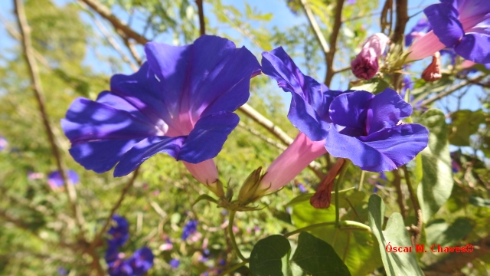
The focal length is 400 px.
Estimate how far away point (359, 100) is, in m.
0.143
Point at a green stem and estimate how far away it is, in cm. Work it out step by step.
Pixel: (337, 186)
Edges: (335, 226), (346, 159)
Size in the image = sqrt((346 - 335)^2 + (226 - 159)^2) = 68 px
Actual size: about 2.6 cm
Depth = focal length * actual size / size in the image = 400 * 2.6 / 68 = 15.3 cm
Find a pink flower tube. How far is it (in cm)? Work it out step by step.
Pixel: (292, 162)
Edges: (258, 188), (324, 140)
Size in the image = sqrt((324 - 258)^2 + (188 - 140)^2) = 82 px
Actual size: about 3.2 cm
Depth = focal length * actual size / size in the image = 400 * 3.2 / 82 = 15.6 cm
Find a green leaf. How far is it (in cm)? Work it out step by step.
Pixel: (435, 165)
Edges: (426, 222), (437, 110)
Size in the image = sqrt((437 - 426)^2 + (222 - 110)^2) = 113 px
Actual size: about 4.9 cm
Depth = focal length * actual size / size in the image = 400 * 4.9 / 113 = 17.3 cm
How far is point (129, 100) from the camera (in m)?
0.183
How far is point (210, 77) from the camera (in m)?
0.168
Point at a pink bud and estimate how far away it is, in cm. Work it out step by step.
Pixel: (369, 57)
Edges: (358, 77), (382, 34)
Size in the image = sqrt((382 - 358)^2 + (77 - 34)^2) = 49 px
Actual size: about 2.1 cm
Depth = focal length * actual size / size in the image = 400 * 2.1 / 49 = 17.1 cm
